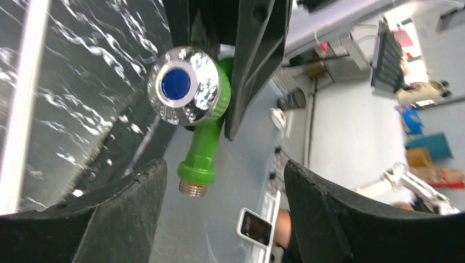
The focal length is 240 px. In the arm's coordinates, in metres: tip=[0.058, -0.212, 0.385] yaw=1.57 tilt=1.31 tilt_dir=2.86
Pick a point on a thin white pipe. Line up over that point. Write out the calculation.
Thin white pipe: pixel (16, 139)
Going straight down, the gripper lands at: (207, 165)
Offset right in the image ≈ -0.076 m
Offset up in the image ≈ 0.069 m
Image right, in the arm's axes = (cos(yaw), sin(yaw)) = (cos(1.57), sin(1.57)) = (0.001, 1.000)
Image up, in the arm's axes = (-sin(yaw), cos(yaw)) = (-1.000, 0.001)
Move = offset right × image right + offset up × image up = -0.076 × (0.001, 1.000) + 0.069 × (-1.000, 0.001) = (-0.069, -0.076) m
Goal = tip + move = (0.058, -0.212) + (-0.069, -0.076) = (-0.011, -0.288) m
Length of the move = √((-0.069)² + (-0.076)²) = 0.103 m
Lined up to begin with (within 0.02 m)? 0.103 ≥ 0.02, so no
